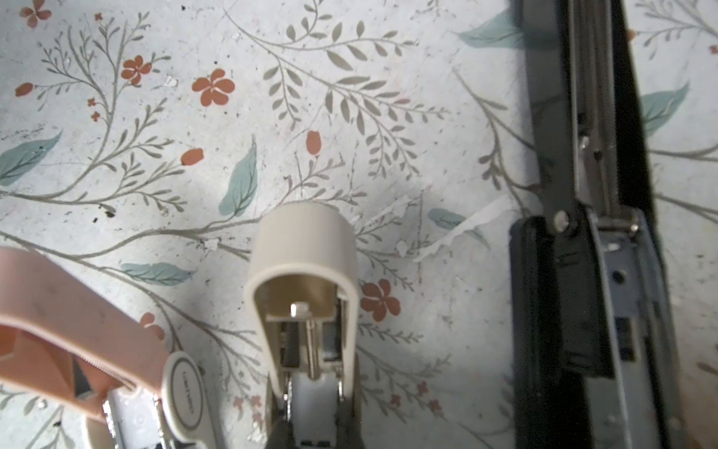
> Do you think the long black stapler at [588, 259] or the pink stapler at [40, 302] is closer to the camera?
pink stapler
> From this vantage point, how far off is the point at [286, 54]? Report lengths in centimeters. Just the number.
14.8
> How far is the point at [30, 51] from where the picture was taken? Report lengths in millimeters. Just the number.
143
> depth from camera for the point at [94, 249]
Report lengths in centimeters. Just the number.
12.6
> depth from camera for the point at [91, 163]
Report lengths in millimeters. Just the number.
133
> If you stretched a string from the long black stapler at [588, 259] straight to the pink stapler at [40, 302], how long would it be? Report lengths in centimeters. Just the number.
13.4
